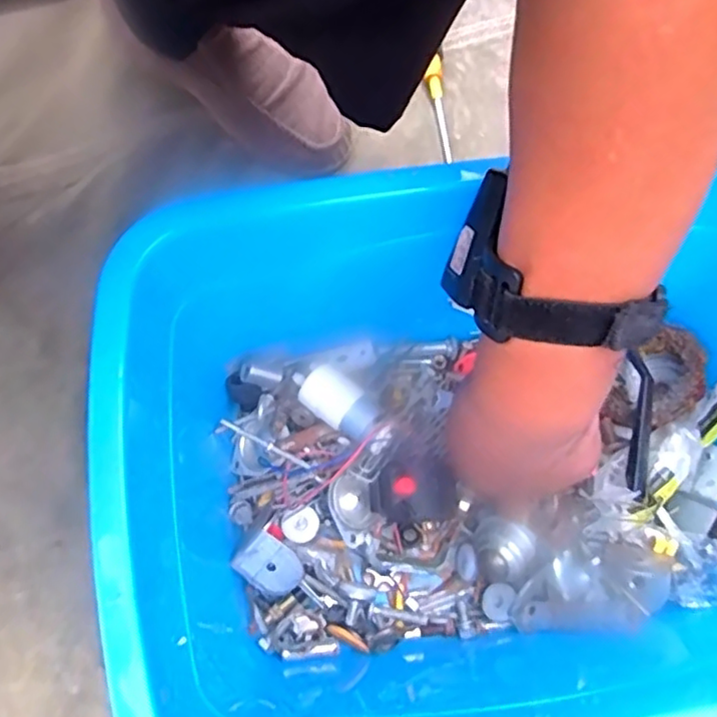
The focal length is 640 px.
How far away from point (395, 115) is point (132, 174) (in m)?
0.269

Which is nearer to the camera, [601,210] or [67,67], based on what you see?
[601,210]

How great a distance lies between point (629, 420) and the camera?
0.420m

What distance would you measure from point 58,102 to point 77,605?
0.434 metres

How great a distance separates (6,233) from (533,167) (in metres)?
0.483

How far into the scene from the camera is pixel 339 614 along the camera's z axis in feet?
1.467

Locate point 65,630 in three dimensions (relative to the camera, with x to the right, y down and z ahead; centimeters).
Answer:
(-21.2, 19.7, 45.8)

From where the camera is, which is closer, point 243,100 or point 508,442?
point 508,442

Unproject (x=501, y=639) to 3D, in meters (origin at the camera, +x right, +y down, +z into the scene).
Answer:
(0.101, 0.198, 0.441)

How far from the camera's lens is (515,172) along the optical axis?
0.844 feet

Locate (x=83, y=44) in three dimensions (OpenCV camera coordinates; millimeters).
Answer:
(-247, -282, 585)

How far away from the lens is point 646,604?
0.411 m

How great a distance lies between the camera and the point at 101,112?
0.582 m

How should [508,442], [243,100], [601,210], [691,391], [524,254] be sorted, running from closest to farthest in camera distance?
[601,210]
[524,254]
[508,442]
[691,391]
[243,100]

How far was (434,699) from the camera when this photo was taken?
17.00 inches

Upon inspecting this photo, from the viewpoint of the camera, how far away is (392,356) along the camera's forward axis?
499mm

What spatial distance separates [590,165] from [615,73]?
3.1 cm

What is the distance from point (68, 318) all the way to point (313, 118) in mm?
266

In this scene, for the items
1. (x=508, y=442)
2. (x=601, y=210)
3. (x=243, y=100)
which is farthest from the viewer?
(x=243, y=100)

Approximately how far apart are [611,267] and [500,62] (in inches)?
17.34

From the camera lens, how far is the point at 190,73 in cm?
53.7

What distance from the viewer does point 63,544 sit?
47.9 centimetres

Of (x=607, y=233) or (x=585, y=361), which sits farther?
(x=585, y=361)
